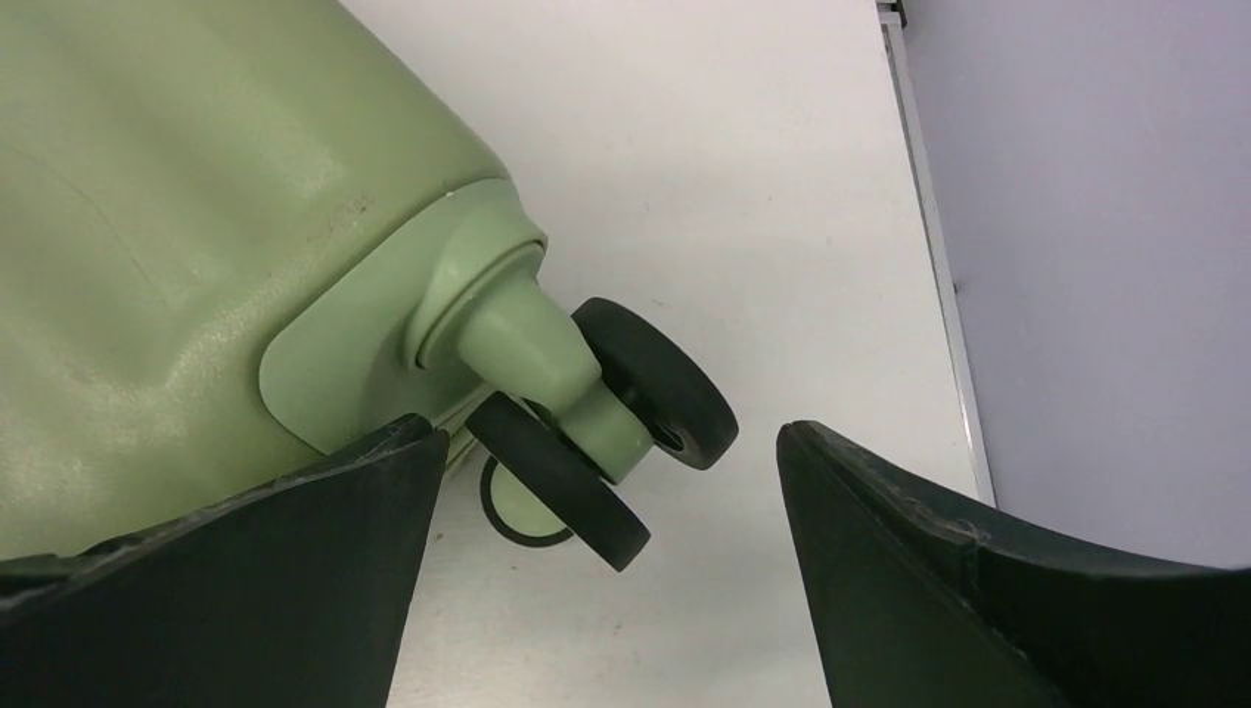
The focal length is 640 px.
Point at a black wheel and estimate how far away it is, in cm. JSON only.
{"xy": [658, 382], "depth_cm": 14.9}
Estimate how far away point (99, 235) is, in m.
0.119
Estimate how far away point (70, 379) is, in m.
0.116
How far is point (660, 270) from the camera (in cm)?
38.6
